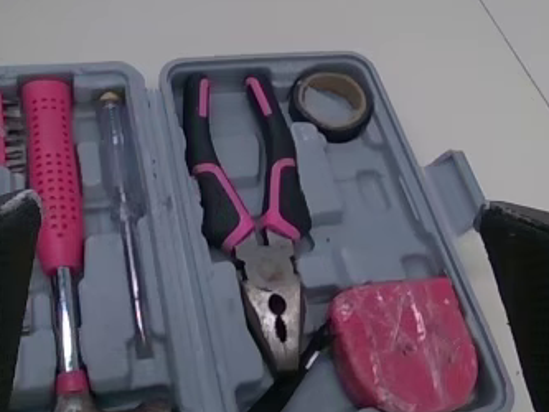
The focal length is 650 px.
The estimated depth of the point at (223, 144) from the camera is 32.0 centimetres.
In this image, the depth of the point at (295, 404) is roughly 26.7 centimetres.
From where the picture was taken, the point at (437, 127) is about 37.0 centimetres away.
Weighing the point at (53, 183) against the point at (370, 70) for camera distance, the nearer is the point at (53, 183).
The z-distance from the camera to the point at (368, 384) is 25.9 centimetres.
